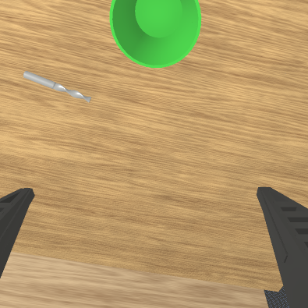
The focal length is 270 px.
Operator: Pixel (185, 130) vs the cup at (155, 18): is the first one farther from the camera? True or false?
Robot: true
Operator: Find the depth of pixel (37, 253). In mm, please. Just the number.
Robot: 631
Operator: Would you say pixel (68, 56) lies more than 580 mm from where the camera is? True or false?
Robot: false
Operator: From this vantage point, how far off is pixel (59, 196), in mm? Just the number.
Robot: 523
Operator: Which sits further from the lens, pixel (294, 172) or pixel (279, 111)?
Robot: pixel (294, 172)
Operator: At what distance from the camera does pixel (94, 133) appear, in mm? Just the number.
Robot: 436
